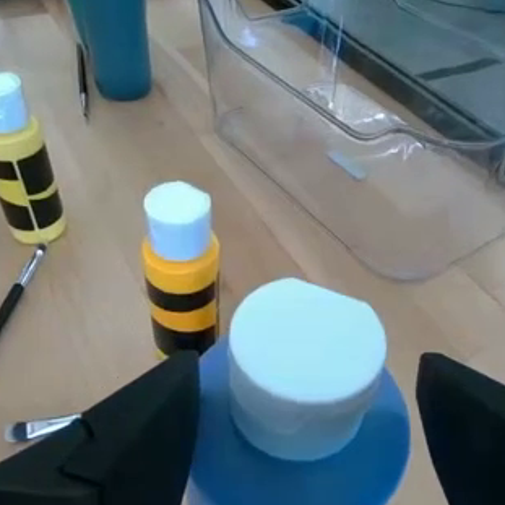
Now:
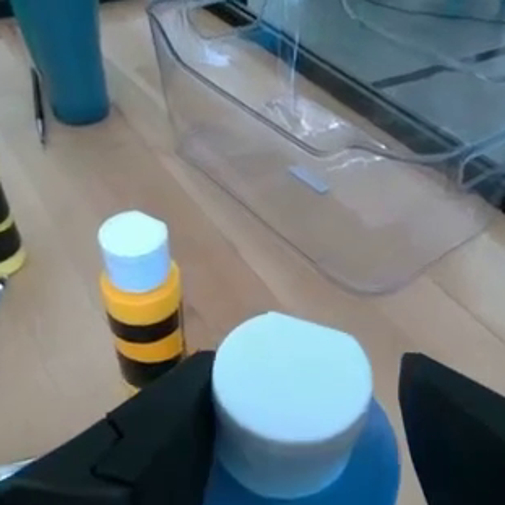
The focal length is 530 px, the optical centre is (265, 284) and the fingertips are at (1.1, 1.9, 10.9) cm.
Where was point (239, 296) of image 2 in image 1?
[271, 272]
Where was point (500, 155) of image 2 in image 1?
out of view
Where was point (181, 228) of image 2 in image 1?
[218, 204]
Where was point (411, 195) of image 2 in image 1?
[449, 187]
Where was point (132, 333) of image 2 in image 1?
[169, 302]
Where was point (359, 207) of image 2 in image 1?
[396, 195]
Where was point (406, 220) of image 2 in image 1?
[443, 211]
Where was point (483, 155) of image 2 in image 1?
out of view
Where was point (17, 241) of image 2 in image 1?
[58, 209]
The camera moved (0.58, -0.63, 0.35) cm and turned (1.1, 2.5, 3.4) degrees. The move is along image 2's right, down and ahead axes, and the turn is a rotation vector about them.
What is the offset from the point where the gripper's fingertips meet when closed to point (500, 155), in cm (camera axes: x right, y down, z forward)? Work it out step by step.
In image 1: out of view, so can't triangulate
Depth ~ 30.0 cm
Right of the camera = (x - centre x) * depth / focal length = (500 - 265) * 30.0 / 530 = 13.3 cm
Down from the camera = (y - centre y) * depth / focal length = (155 - 284) * 30.0 / 530 = -7.3 cm
Offset = (right, down, depth) - fingertips = (13.3, -7.3, 30.0) - (1.1, 1.9, 10.9) = (12.2, -9.2, 19.1) cm
Between the fingers? no
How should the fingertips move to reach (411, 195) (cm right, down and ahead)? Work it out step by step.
In image 1: (449, 187)
Lens distortion: small, but the shift is too small to rely on once the turn is undone
Depth ~ 27.2 cm
Right of the camera = (x - centre x) * depth / focal length = (411 - 265) * 27.2 / 530 = 7.5 cm
Down from the camera = (y - centre y) * depth / focal length = (195 - 284) * 27.2 / 530 = -4.6 cm
Offset = (right, down, depth) - fingertips = (7.5, -4.6, 27.2) - (1.1, 1.9, 10.9) = (6.4, -6.5, 16.3) cm
Between the fingers? no
